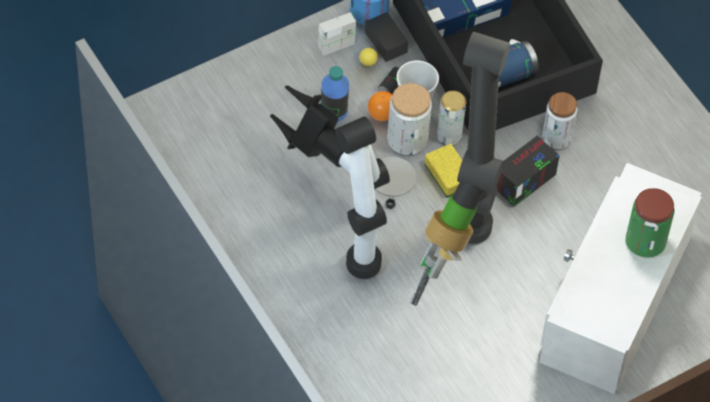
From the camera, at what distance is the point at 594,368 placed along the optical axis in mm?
4941

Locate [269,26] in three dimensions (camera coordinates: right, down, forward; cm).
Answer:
(-22.1, -44.9, 640.6)

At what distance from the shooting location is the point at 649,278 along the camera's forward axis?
16.221ft

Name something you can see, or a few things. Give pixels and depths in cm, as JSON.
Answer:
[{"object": "block", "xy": [386, 37], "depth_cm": 540.7}, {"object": "battery", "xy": [389, 81], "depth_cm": 535.0}]

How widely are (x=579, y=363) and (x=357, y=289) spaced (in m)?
0.488

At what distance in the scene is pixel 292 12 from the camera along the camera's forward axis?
21.111ft

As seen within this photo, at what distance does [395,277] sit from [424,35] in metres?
0.582

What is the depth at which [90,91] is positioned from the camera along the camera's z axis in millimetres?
5167

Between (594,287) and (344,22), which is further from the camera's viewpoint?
(344,22)

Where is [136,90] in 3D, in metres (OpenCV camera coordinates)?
(-0.553, -0.280, 6.279)

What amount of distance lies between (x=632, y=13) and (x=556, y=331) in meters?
1.774

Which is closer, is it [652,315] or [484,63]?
[484,63]

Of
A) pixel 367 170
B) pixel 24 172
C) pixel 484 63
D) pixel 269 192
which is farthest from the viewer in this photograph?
pixel 24 172

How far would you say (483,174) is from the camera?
4.593m

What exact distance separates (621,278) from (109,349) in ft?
4.767

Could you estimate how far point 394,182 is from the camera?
206.35 inches

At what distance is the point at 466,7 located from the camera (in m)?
5.417

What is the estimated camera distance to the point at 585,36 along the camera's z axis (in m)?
5.328
